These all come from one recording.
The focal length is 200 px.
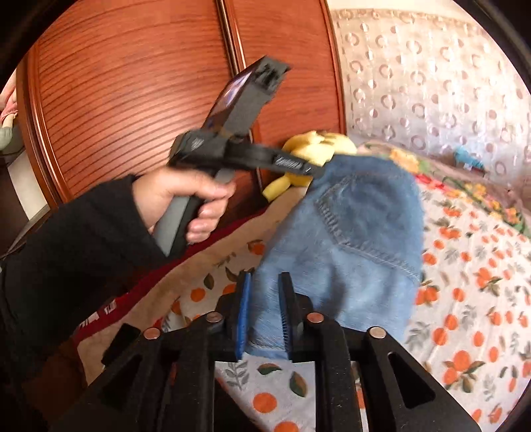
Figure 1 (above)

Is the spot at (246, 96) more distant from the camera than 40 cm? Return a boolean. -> false
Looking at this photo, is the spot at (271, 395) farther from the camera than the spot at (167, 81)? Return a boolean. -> false
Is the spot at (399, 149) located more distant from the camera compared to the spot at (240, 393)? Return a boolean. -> true
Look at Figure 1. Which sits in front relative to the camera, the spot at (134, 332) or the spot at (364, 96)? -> The spot at (134, 332), by the look of it.
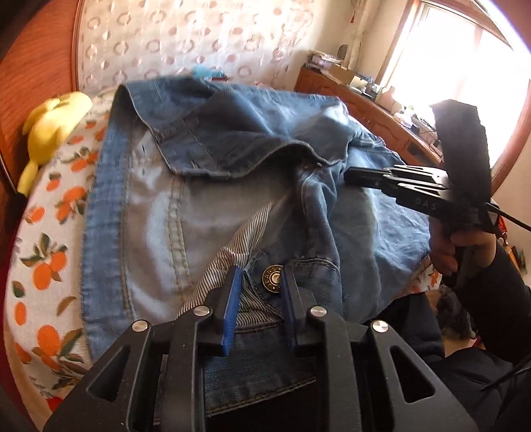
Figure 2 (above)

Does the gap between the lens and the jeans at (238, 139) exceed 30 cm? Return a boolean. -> false
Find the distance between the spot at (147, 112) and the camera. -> It's roughly 20.6 cm from the lens.
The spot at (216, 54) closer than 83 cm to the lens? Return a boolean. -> false
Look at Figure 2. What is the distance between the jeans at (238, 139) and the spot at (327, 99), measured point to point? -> About 38.6 cm, straight-line.
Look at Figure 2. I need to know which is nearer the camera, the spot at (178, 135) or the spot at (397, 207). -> That would be the spot at (178, 135).
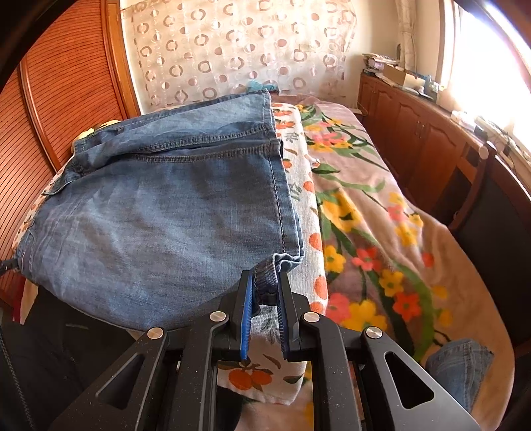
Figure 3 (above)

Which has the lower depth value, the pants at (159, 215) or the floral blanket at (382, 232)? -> The pants, it seems.
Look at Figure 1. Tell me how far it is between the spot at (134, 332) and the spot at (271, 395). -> Estimated: 49.9 cm.
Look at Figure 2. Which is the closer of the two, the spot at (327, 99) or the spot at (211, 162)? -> It's the spot at (211, 162).
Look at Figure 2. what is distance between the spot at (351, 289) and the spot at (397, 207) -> Roughly 17.0 cm.
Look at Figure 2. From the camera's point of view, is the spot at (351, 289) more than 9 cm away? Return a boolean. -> true
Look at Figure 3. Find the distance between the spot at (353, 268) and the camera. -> 41.5 cm or so.
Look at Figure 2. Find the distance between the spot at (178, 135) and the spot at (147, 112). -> Estimated: 7.1 cm.
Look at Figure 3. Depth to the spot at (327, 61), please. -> 139.5 cm.
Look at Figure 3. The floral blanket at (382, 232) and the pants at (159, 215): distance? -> 48.8 cm
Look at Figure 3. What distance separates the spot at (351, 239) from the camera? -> About 46.1 cm from the camera.
